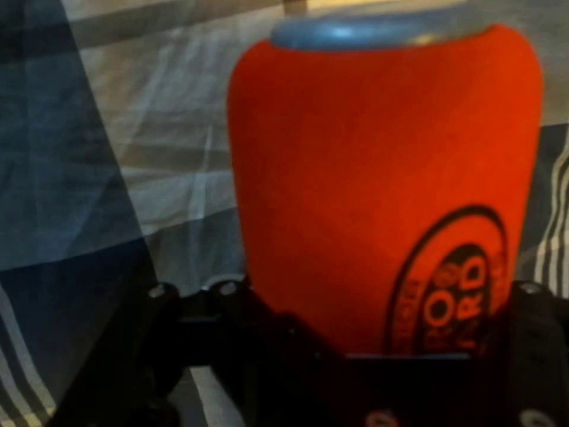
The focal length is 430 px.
Between the point at (x=179, y=407) and the bat located at (x=378, y=160), how far is it (metres)? Just the number.
0.204
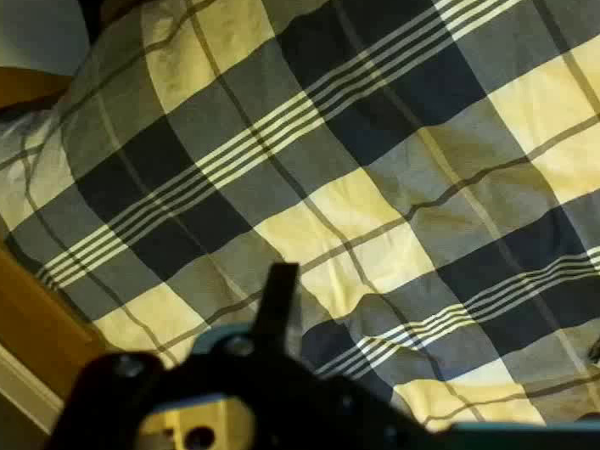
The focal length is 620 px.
Between the point at (x=45, y=328) and the bed located at (x=376, y=108), how far is it (metres)? Just the number.
1.774
